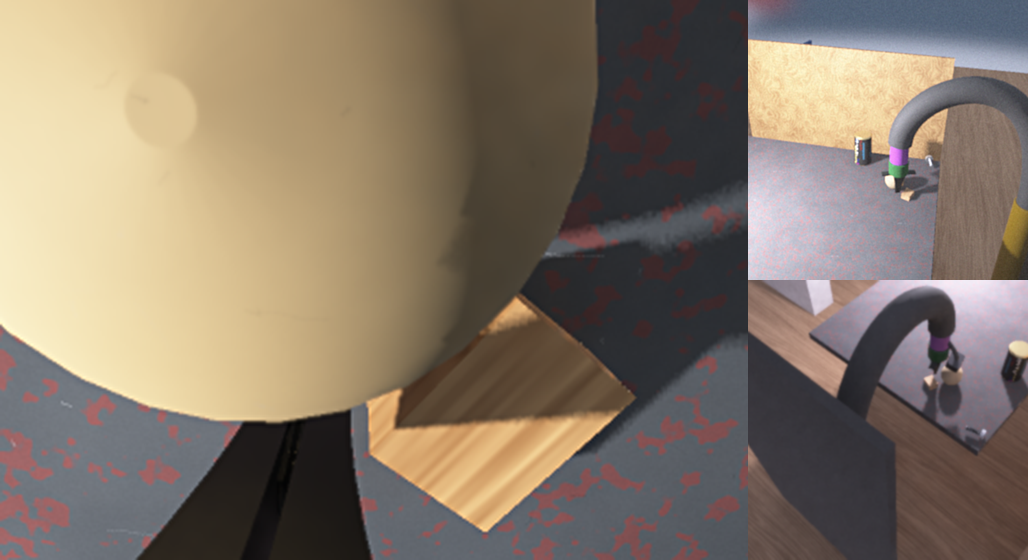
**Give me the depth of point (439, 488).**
~0.092m

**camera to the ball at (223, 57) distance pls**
~0.022m

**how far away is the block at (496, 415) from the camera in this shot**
~0.087m

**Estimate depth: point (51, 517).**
~0.113m

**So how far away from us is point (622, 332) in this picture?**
~0.103m

